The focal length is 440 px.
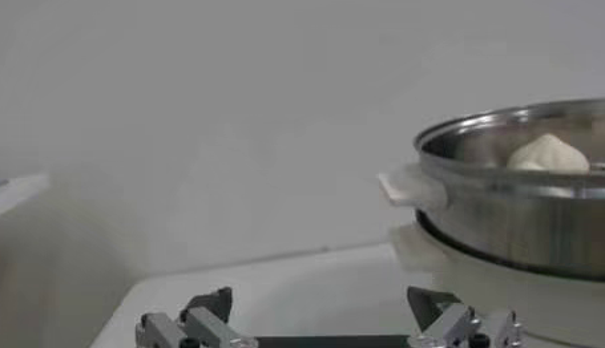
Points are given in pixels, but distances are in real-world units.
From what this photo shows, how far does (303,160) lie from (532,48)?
0.380 m

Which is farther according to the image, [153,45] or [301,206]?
[301,206]

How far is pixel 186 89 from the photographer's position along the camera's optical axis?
0.652 metres

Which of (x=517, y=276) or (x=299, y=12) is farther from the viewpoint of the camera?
(x=299, y=12)

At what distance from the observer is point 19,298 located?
722 millimetres

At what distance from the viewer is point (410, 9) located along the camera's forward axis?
0.640 metres

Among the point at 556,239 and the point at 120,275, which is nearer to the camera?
the point at 556,239

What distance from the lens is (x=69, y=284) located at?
2.362 ft

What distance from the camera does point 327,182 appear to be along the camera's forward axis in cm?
69.7

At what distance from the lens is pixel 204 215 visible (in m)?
0.701

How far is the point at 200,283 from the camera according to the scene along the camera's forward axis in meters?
0.673

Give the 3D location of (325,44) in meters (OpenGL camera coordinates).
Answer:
(0.033, 0.188, -0.647)

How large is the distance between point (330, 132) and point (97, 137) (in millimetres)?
355

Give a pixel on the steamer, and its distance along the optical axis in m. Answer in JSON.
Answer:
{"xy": [573, 210], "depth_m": 0.270}

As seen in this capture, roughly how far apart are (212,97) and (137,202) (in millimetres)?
207

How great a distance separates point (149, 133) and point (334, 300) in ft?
1.213

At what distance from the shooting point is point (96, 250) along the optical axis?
2.321 ft

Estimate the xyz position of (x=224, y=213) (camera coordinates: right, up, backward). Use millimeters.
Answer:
(-127, -64, -702)
